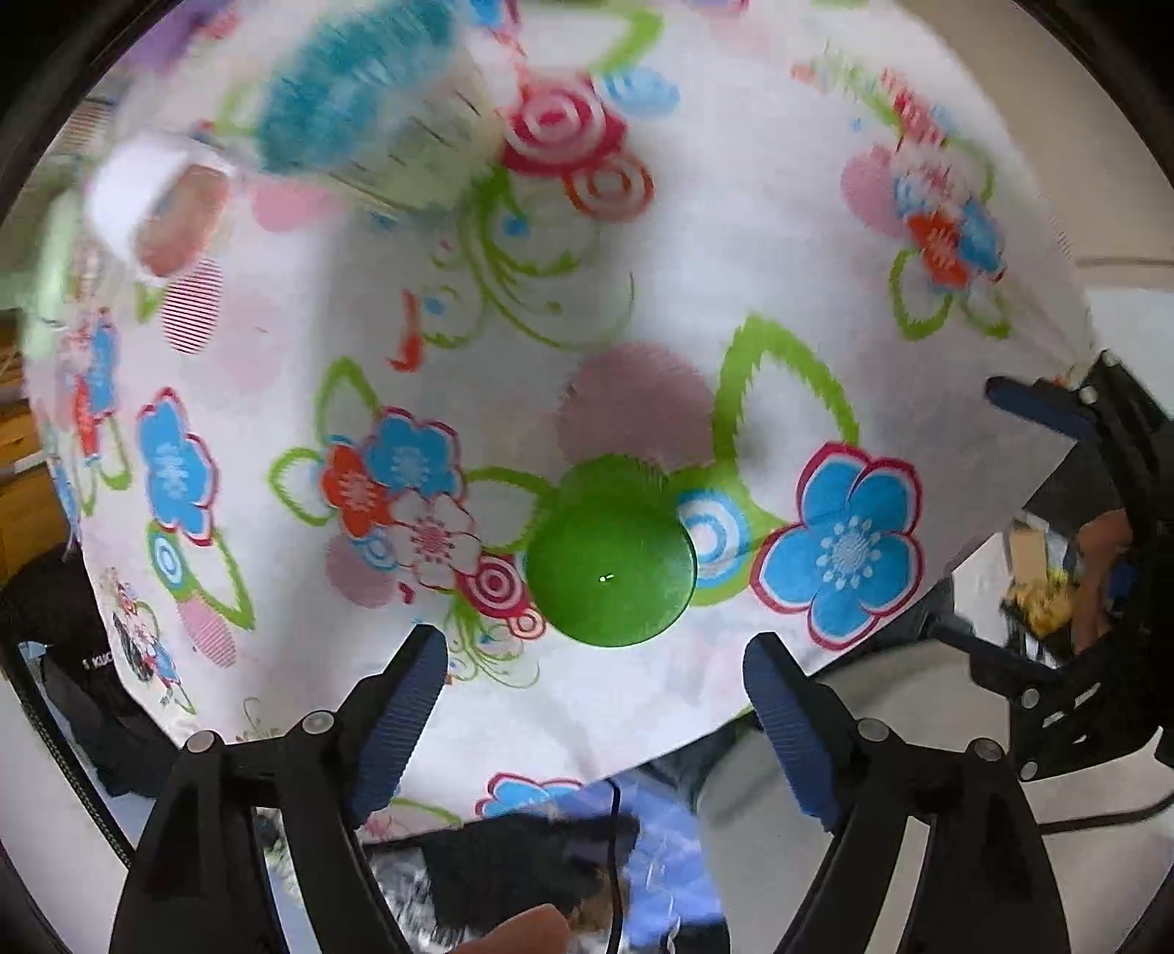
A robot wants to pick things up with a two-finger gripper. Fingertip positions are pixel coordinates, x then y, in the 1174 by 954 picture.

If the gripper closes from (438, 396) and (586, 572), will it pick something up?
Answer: No

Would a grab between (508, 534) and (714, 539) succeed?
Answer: Yes

